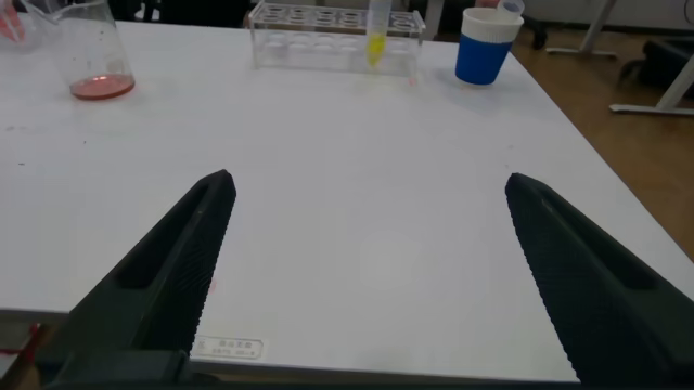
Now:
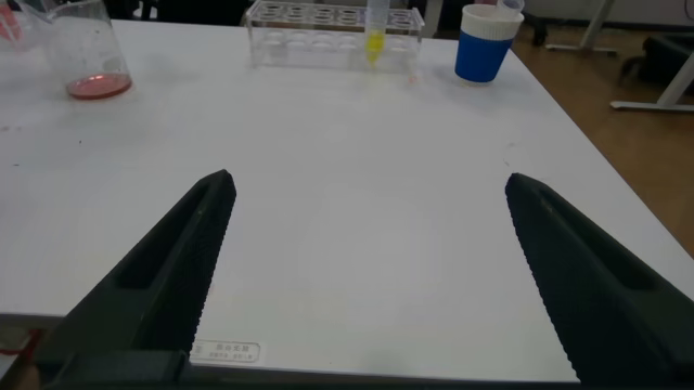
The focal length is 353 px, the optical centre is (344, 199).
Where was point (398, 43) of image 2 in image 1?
[399, 46]
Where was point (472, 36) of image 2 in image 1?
[472, 39]
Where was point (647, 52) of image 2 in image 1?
[647, 55]
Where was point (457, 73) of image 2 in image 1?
[457, 75]
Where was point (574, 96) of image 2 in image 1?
[574, 99]
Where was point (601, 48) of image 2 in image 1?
[601, 51]
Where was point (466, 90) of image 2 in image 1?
[467, 92]
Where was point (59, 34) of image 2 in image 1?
[64, 35]
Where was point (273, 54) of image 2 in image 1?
[275, 56]
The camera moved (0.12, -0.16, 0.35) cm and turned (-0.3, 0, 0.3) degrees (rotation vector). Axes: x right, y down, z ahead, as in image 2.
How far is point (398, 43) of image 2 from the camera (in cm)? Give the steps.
Match in image 1: (399, 46)
Lens distortion: small
With the camera's turn undone = (399, 46) rotated by (0.3, 0, -0.3) degrees = (398, 44)
Parallax in y = 44 - 43 = 1 px, too small to triangulate
Estimated depth ≈ 53.6 cm
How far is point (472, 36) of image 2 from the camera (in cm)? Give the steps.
Match in image 1: (472, 39)
Lens distortion: small
With the camera's turn undone = (472, 39) rotated by (0.3, 0, -0.3) degrees = (471, 36)
Parallax in x = 471 - 472 = -1 px, too small to triangulate
Estimated depth ≈ 46.0 cm
